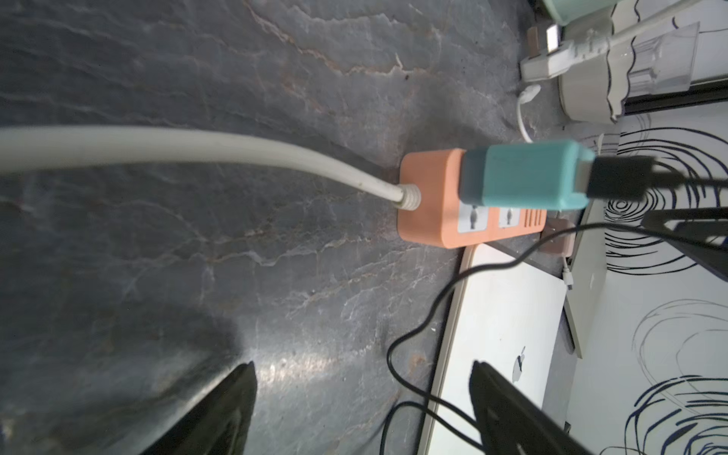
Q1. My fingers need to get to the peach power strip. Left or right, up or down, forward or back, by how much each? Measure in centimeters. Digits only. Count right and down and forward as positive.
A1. +4.4, -3.2, +5.6

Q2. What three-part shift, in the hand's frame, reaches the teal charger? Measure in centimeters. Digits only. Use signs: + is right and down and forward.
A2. +6.9, -5.8, +4.6

